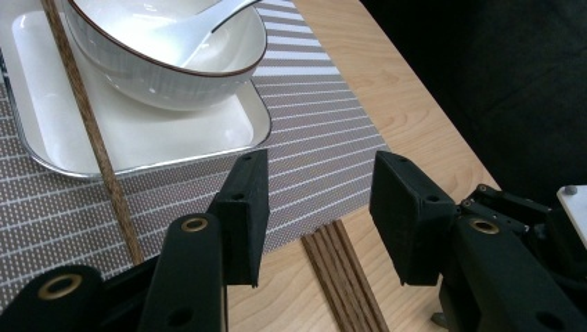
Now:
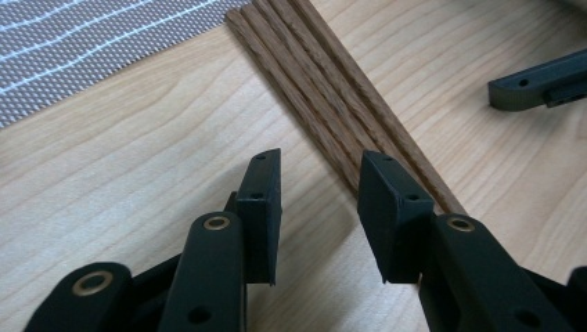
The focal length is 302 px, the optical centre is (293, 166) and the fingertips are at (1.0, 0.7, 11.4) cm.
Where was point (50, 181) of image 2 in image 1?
out of view
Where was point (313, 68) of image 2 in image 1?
[347, 284]
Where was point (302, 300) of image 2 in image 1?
out of view
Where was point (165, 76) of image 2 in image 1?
[266, 272]
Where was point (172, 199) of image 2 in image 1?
out of view
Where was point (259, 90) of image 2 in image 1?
[315, 291]
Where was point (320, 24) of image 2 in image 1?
[352, 253]
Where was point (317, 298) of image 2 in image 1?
out of view
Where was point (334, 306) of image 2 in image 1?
out of view
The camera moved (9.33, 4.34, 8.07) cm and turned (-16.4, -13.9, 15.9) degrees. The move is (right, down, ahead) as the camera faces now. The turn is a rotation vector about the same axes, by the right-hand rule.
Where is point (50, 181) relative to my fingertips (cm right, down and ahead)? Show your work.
Same point in image 1: out of view, so can't triangulate
Depth by eye ≈ 10.0 cm
Right of the camera ≈ -8.2 cm
Down from the camera ≈ 0.5 cm
Offset = (right, down, depth) − fingertips = (-8.2, 0.5, 10.0) − (1.0, 0.7, 11.4) = (-9.2, -0.2, -1.4) cm
Would the fingertips close on that exact spot? no
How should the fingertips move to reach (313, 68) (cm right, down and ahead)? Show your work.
Same point in image 1: (347, 284)
Lens distortion: small
Corrected for the turn = (347, 284) rotated by (16.4, 13.9, -15.9) degrees = (441, 169)
Parallax in x = 441 − 313 = 128 px
Pixels from centre = 441 − 293 = 148 px
Depth = (focal length × move right − pixels from centre × move ahead) ÷ parallax = (302 × 9.33 − 148 × 8.07) ÷ 128 = (2817.66 − 1194.36) ÷ 128 = 1623.3 ÷ 128 = 12.7 cm
Right of the camera = (x − centre x) × depth ÷ focal length = (313 − 293) × 12.7 ÷ 302 = 0.8 cm
Down from the camera = (y − centre y) × depth ÷ focal length = (68 − 166) × 12.7 ÷ 302 = -4.1 cm
Offset = (right, down, depth) − fingertips = (0.8, -4.1, 12.7) − (1.0, 0.7, 11.4) = (-0.2, -4.8, 1.3) cm
Would the fingertips close on that exact spot? no
